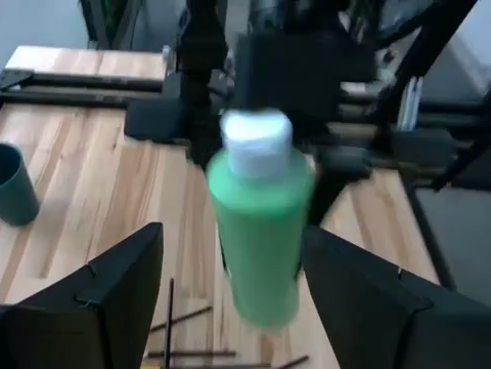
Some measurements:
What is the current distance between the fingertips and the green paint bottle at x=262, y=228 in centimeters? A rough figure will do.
4 cm

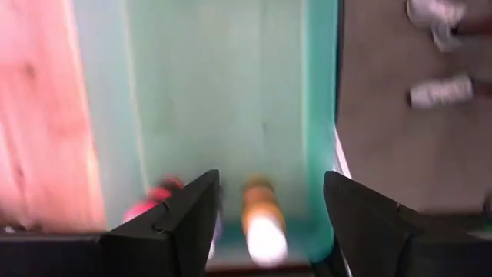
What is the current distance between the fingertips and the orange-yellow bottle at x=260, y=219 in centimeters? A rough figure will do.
9 cm

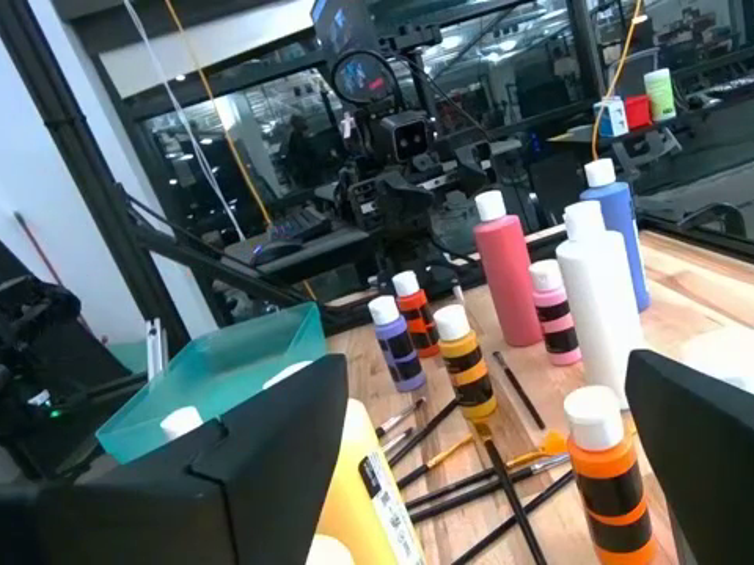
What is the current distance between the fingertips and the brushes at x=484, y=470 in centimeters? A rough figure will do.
30 cm

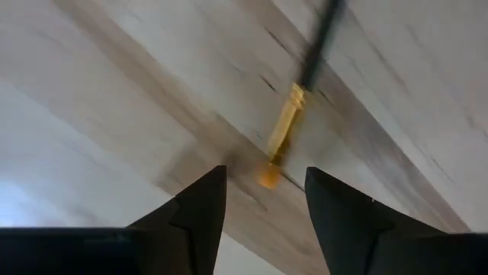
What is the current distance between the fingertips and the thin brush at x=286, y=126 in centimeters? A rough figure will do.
3 cm

